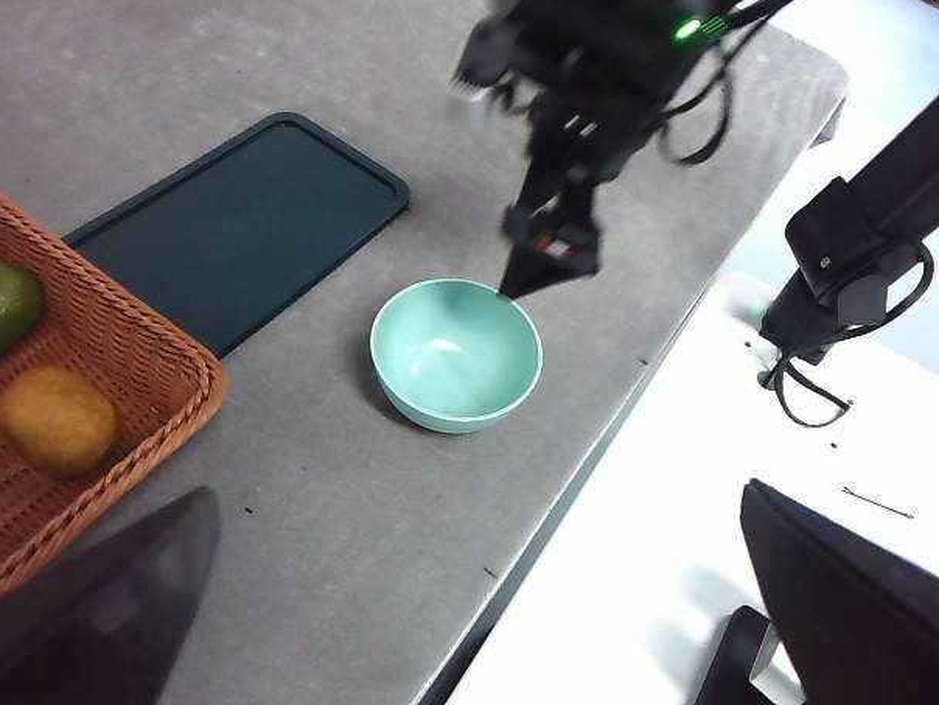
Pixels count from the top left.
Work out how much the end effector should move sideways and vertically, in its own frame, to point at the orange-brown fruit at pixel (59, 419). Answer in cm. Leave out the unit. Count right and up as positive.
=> -24.4, -11.8
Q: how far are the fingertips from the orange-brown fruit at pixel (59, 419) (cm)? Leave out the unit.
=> 37.5
